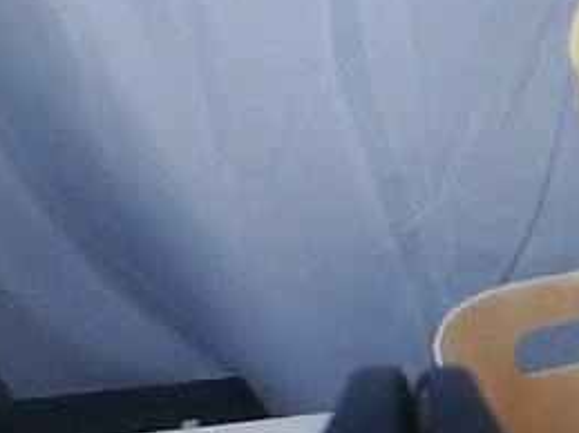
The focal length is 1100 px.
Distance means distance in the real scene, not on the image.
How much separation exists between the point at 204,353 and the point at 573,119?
414 mm

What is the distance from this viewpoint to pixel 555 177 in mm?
771

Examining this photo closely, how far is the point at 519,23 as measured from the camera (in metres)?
0.71

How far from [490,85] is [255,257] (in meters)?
0.23

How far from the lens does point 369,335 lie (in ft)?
2.85

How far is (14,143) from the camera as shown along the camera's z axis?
2.854ft

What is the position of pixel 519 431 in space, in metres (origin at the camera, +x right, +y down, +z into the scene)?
(0.121, 0.113, 0.577)

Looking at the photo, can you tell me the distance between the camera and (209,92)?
77.0 cm

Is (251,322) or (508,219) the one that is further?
(251,322)

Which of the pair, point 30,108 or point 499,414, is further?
point 30,108

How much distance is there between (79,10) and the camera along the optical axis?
2.480 feet

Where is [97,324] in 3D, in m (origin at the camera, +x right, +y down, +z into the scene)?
(-0.166, 0.094, 0.996)

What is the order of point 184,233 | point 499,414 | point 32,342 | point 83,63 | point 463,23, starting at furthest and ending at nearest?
point 32,342
point 184,233
point 83,63
point 463,23
point 499,414

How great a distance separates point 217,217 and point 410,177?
5.93 inches

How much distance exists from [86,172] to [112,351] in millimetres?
221

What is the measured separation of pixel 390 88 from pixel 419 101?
22mm

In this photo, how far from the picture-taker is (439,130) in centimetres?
75.9

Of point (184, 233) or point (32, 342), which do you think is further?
point (32, 342)

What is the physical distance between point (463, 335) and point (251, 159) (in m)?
0.31

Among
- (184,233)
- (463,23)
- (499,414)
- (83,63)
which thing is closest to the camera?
(499,414)

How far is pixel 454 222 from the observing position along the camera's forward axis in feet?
2.62

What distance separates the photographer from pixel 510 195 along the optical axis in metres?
0.78

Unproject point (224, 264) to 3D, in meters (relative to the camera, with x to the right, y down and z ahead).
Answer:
(-0.049, 0.037, 0.862)
